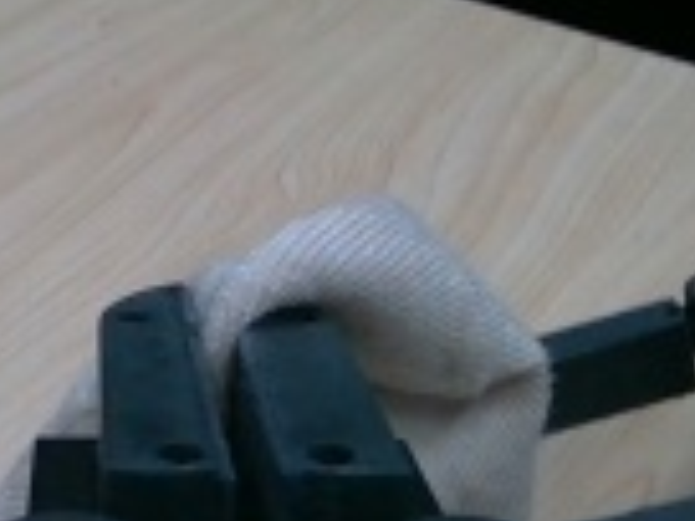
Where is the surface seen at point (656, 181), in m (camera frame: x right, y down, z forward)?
(0.108, -0.028, 0.440)

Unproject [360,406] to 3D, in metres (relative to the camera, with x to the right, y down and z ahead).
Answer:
(0.001, 0.011, 0.084)

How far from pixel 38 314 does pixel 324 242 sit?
264mm

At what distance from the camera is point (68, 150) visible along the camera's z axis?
1.383 feet

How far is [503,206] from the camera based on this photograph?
419mm

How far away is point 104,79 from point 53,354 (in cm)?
17.0

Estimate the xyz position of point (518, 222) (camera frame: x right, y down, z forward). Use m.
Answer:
(0.057, -0.013, 0.412)

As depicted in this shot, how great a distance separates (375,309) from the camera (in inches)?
4.07

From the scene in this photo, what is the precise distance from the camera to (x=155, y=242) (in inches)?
15.09

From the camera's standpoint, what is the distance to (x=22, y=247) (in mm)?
374

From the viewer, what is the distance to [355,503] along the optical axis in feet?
0.242

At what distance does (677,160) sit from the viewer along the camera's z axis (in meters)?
0.452

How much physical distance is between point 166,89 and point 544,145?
5.94 inches

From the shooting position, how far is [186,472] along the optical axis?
74 millimetres

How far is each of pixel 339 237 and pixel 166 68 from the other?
1.277 ft

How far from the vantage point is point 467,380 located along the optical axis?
0.106 metres

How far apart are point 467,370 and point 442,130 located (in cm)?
35.7

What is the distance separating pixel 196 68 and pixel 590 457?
24.3cm
